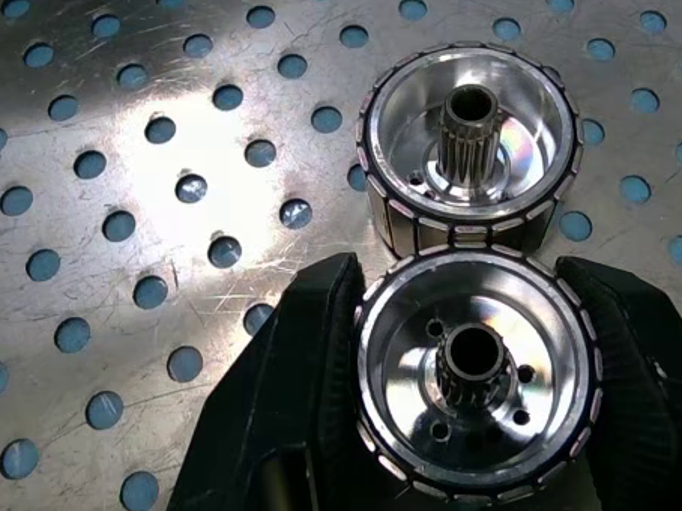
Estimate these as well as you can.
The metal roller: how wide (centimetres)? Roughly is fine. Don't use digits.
Three centimetres.
